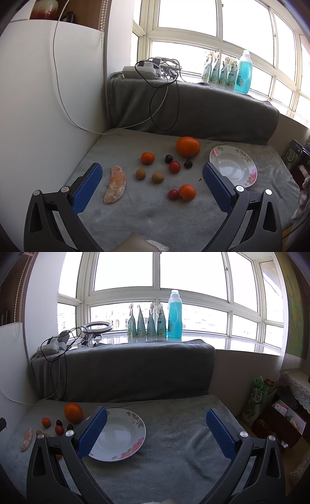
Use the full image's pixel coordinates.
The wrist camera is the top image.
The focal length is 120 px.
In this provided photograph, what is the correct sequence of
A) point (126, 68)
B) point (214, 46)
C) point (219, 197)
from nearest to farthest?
point (219, 197)
point (126, 68)
point (214, 46)

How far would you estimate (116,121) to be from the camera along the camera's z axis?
0.465 metres

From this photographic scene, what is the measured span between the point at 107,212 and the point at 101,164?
14.4cm

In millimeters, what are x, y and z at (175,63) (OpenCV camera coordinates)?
(104, -305, 488)

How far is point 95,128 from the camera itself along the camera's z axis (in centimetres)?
39.1

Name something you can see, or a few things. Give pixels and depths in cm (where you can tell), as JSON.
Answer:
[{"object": "peeled orange segment", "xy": [115, 184], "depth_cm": 23.4}, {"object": "grey blanket", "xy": [155, 217], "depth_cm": 19.0}, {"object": "white panel", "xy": [39, 96]}, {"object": "white flowered plate", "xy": [234, 166], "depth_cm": 30.6}]

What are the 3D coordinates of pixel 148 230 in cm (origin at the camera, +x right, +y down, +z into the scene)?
(-0.9, 19.1, 16.2)

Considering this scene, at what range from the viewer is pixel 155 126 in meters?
0.460

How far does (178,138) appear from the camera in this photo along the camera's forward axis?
432 millimetres

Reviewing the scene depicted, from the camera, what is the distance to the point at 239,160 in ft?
1.029

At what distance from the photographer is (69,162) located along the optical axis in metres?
0.252

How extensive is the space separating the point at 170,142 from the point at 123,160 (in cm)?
17.4

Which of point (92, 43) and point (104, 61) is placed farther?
point (104, 61)

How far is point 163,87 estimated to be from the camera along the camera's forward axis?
381 millimetres

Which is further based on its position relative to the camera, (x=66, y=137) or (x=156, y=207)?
(x=66, y=137)

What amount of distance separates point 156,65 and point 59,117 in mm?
386

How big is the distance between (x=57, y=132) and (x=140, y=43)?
101.9cm

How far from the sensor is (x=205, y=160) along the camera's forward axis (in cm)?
33.7
